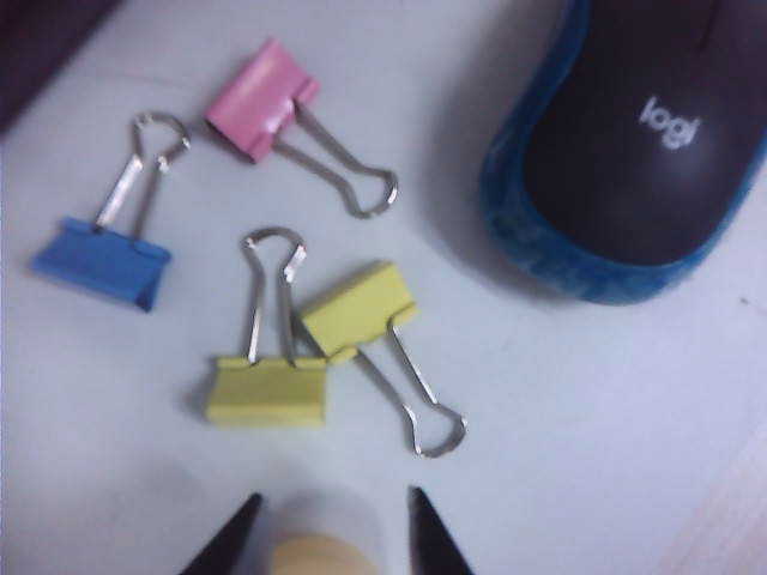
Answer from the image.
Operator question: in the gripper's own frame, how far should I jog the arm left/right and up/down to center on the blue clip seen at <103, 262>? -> 5.9 cm to the left, 2.2 cm up
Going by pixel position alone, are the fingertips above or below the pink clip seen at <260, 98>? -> Below
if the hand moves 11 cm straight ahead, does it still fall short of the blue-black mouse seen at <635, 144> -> No
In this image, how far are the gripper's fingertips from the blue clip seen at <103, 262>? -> 8.1 cm
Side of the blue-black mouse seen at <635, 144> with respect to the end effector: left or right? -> Right
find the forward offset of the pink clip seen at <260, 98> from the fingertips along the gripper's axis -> 7.4 cm
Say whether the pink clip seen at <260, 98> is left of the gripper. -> Yes
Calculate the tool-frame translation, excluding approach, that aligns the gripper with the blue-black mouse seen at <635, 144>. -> 5.7 cm to the right, 5.2 cm up
